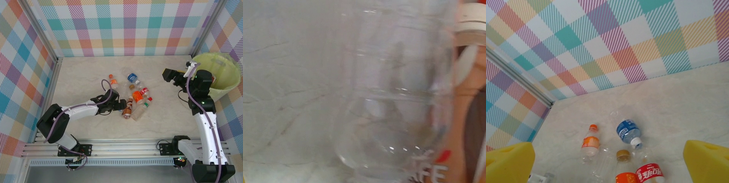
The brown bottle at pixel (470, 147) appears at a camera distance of 0.11 meters.
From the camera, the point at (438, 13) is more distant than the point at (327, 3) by 0.03 meters.
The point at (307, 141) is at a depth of 0.13 meters.
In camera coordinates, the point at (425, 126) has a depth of 0.12 meters.
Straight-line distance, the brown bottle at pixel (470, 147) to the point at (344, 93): 0.07 meters.
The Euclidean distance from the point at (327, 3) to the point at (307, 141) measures 0.08 meters.
